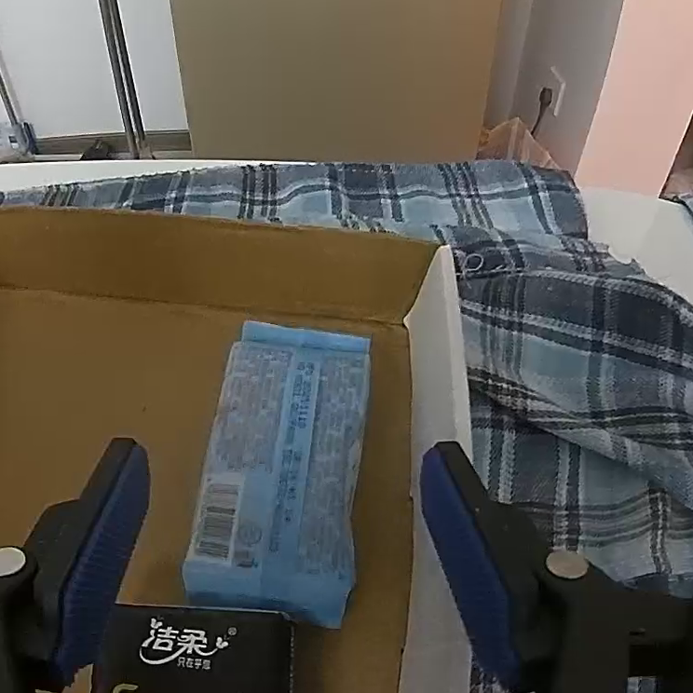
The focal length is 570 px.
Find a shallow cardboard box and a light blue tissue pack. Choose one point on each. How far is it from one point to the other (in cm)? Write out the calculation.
Shallow cardboard box: pixel (97, 326), depth ~ 20.3 cm
Light blue tissue pack: pixel (273, 536), depth ~ 13.0 cm
Offset in the image plane ~ 8.1 cm
Depth offset = 20.3 - 13.0 = 7.3 cm
Total distance = sqrt(offset in the image plane**2 + depth offset**2) = sqrt(8.1**2 + 7.3**2) = 10.9 cm
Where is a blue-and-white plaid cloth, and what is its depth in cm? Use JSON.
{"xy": [677, 448], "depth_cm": 15.1}
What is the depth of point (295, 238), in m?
0.180
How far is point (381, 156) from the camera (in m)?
0.995
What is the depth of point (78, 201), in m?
0.264
